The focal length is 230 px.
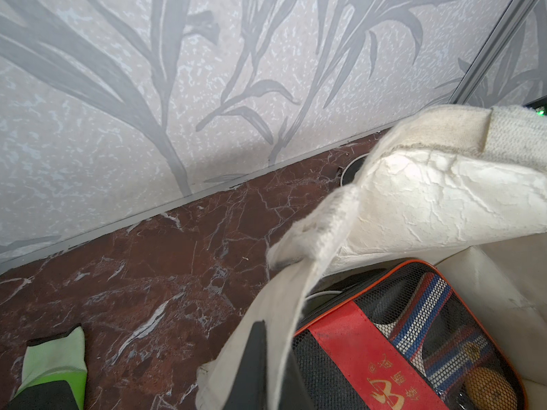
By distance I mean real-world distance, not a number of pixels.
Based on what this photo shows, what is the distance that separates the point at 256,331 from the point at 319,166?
0.477 meters

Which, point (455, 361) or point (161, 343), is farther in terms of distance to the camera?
point (161, 343)

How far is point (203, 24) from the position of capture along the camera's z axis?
1.006ft

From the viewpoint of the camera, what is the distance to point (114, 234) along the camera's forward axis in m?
0.427

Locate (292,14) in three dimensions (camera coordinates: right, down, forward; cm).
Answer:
(2.9, -27.2, 34.9)

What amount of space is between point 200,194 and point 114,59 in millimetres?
254

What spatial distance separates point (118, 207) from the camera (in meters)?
0.444

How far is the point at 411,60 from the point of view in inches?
20.86

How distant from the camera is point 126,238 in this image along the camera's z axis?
1.388 feet

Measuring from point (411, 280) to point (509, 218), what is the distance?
144 mm

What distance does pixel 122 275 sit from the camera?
0.386 meters

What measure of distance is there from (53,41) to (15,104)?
0.091 metres

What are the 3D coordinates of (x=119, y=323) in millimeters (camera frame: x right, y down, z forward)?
(-235, 169, 345)

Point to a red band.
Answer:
(374, 355)

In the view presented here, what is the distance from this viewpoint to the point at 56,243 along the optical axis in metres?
0.430

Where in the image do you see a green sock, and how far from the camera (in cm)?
(54, 358), 31.3 cm

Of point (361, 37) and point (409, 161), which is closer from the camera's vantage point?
point (409, 161)

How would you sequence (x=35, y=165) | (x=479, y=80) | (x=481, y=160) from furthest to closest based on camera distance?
(x=479, y=80) → (x=35, y=165) → (x=481, y=160)

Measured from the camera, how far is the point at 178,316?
35.0 cm
